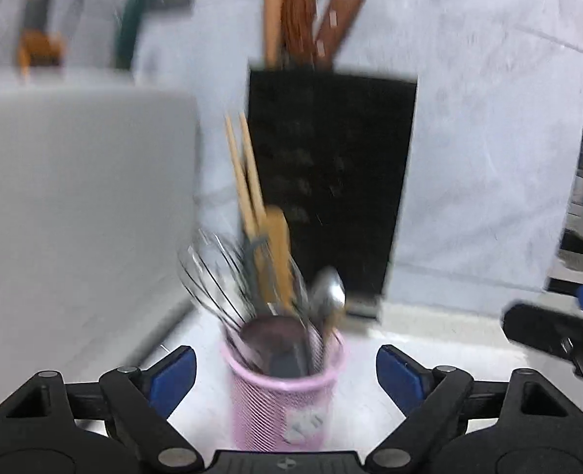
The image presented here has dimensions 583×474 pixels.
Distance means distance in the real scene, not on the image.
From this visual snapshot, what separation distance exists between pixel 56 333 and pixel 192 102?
26.1 cm

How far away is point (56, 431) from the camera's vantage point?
5.7 centimetres

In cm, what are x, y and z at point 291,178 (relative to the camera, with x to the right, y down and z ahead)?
(0.1, -5.8, 36.3)

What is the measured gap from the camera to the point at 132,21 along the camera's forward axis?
0.988 ft

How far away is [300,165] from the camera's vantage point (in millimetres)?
356

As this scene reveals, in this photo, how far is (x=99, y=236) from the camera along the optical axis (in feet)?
0.828

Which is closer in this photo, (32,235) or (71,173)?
(32,235)

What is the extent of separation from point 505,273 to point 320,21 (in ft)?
1.163

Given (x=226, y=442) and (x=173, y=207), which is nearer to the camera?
(x=226, y=442)

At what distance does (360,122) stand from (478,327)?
11.30 inches

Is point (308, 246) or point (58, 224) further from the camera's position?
point (308, 246)

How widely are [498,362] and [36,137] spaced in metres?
0.502

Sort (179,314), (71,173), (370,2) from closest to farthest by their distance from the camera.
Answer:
(71,173) → (370,2) → (179,314)

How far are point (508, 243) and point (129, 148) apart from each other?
1.342 feet

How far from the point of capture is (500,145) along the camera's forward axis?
34.6cm

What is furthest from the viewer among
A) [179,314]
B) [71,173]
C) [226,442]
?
[179,314]

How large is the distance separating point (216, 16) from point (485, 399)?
0.439 m

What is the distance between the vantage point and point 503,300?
402mm

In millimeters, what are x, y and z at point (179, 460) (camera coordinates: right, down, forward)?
(-21, 42, 57)

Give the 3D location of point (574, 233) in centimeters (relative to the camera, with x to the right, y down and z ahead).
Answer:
(81.4, -2.6, 82.1)

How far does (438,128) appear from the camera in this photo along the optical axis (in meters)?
0.359

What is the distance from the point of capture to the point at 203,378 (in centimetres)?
34.3

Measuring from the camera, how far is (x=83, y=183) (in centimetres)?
22.6
